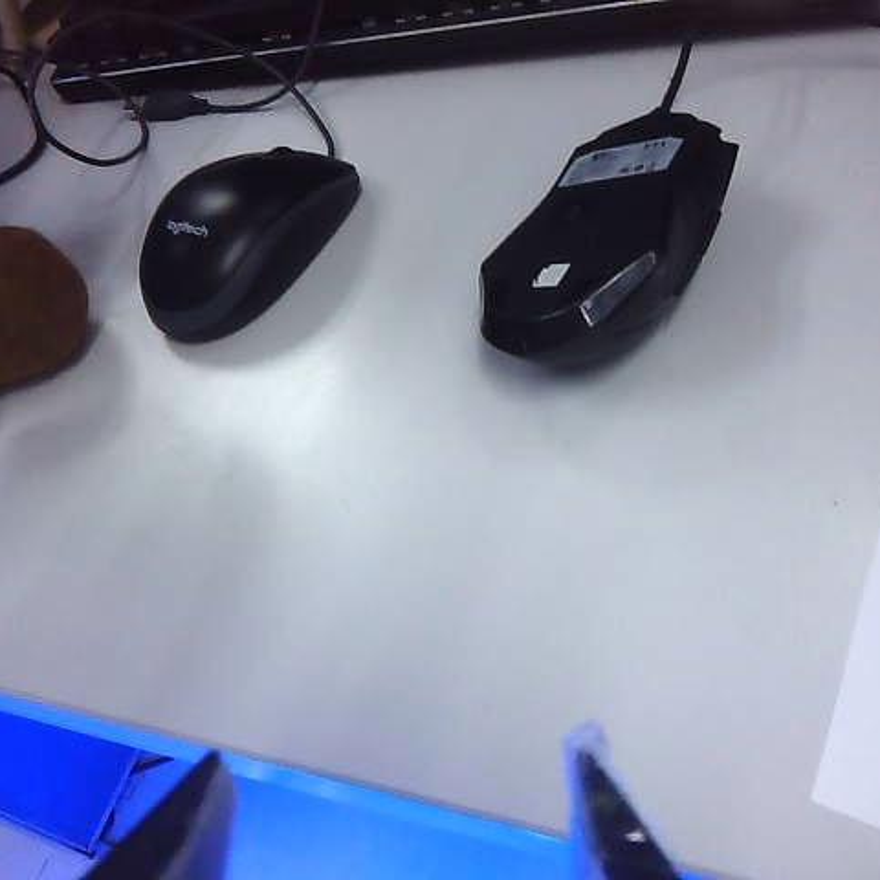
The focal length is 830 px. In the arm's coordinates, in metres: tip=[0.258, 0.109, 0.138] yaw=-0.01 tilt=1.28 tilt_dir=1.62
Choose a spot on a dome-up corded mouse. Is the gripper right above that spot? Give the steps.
Dome-up corded mouse: pixel (244, 237)
Going straight down, the gripper lands: below the image
Error right in the image ≈ -0.099 m
Error up in the image ≈ 0.226 m
Image right, in the arm's axes = (cos(yaw), sin(yaw)) = (cos(-0.01), sin(-0.01)) = (1.000, -0.010)
Image up, in the arm's axes = (-sin(yaw), cos(yaw)) = (0.010, 1.000)
Move = error right * image right + error up * image up = -0.099 * (1.000, -0.010) + 0.226 * (0.010, 1.000) = (-0.097, 0.227) m
New position = tip + move = (0.258, 0.109) + (-0.097, 0.227) = (0.161, 0.336) m
Length of the move = sqrt((-0.097)^2 + 0.227^2) = 0.247 m
Lined up (within 0.02 m)? 0.247 >= 0.02, so no
